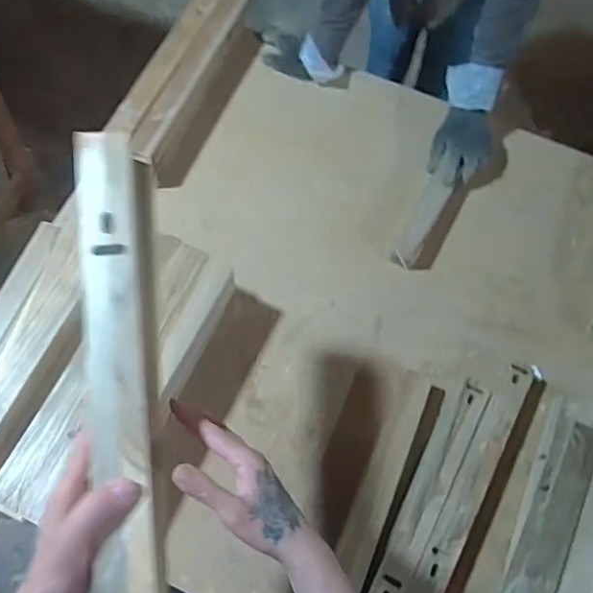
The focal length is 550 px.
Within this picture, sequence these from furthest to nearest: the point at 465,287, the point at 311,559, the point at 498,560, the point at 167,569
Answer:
1. the point at 465,287
2. the point at 498,560
3. the point at 167,569
4. the point at 311,559

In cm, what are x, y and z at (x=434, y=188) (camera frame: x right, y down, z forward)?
(24.3, -18.9, 108.6)

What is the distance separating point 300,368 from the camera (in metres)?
0.92

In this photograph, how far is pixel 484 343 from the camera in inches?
38.99

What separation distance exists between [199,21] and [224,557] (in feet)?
3.20

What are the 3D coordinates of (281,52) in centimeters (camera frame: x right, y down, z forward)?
(-4.1, -50.0, 123.4)

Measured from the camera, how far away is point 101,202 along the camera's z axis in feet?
1.59

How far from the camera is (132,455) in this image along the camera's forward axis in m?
0.41

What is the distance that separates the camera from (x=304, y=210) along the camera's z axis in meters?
1.09

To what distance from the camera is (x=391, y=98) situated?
122.7 centimetres

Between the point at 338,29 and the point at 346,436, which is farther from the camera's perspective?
the point at 338,29

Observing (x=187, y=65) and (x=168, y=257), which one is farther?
(x=187, y=65)

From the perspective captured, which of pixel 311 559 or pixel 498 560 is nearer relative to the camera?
pixel 311 559

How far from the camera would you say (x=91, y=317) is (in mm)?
447

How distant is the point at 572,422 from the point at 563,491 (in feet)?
0.37

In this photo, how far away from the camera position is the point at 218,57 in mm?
1148

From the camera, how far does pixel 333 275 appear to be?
1.01 m

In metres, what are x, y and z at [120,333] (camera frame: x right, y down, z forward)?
(-0.149, 0.031, 0.447)

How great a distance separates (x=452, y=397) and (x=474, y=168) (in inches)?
17.81

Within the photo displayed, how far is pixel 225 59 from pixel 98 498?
1.01 meters

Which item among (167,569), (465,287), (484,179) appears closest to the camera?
(167,569)

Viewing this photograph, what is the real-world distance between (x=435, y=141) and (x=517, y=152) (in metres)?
0.19

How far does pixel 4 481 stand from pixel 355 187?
0.81m
